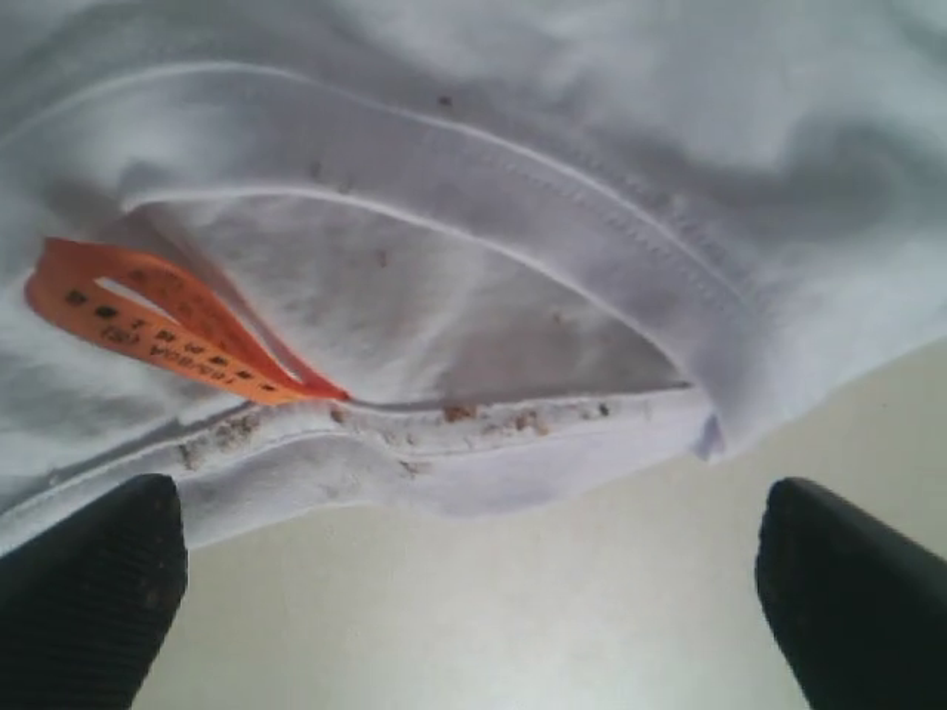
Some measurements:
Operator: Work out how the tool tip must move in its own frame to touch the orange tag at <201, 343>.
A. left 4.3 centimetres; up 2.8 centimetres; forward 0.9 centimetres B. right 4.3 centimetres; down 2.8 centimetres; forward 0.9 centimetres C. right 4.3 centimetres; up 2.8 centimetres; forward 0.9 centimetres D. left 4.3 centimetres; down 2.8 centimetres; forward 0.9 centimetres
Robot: A
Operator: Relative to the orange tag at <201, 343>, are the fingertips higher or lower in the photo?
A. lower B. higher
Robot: A
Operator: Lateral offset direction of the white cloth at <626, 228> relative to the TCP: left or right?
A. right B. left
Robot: A
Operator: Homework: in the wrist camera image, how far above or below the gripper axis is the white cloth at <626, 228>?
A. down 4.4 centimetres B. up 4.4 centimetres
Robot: B
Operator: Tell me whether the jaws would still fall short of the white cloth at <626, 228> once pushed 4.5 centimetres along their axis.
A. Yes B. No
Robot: B
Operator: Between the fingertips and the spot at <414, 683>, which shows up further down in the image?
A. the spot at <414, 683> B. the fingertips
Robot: A
